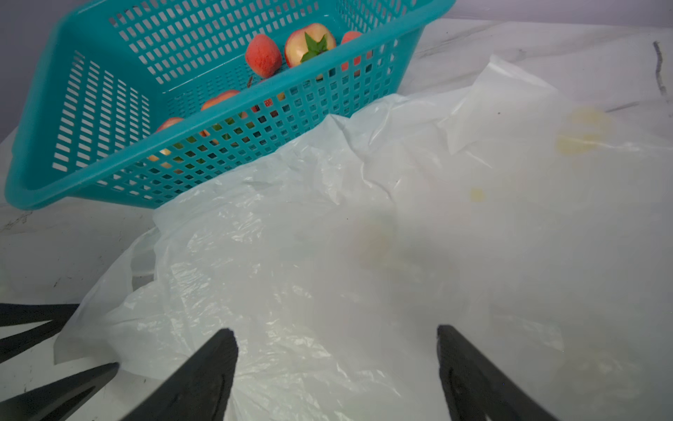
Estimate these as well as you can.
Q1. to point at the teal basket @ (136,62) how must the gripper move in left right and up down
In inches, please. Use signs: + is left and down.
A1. (+9.8, -4.1)

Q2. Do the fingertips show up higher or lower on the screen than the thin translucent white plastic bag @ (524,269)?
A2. lower

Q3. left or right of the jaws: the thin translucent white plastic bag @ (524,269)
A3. right

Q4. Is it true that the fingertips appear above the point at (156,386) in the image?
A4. yes

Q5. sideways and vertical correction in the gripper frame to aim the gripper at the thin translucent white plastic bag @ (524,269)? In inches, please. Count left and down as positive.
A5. (-6.0, +1.5)

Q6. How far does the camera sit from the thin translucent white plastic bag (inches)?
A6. 7.2

